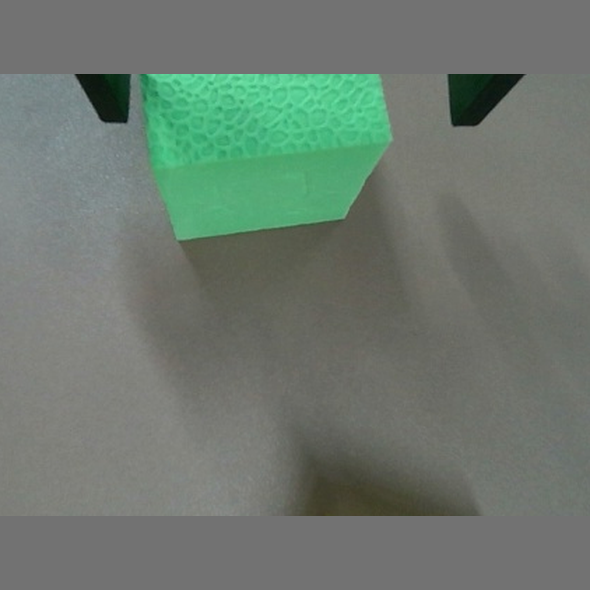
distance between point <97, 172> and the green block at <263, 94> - 8.4 cm
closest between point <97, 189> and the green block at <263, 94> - the green block at <263, 94>
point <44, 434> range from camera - 17.1 cm
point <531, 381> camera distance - 19.3 cm
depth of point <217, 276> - 18.7 cm
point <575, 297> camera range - 20.0 cm
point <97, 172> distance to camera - 18.8 cm
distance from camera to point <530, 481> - 18.7 cm
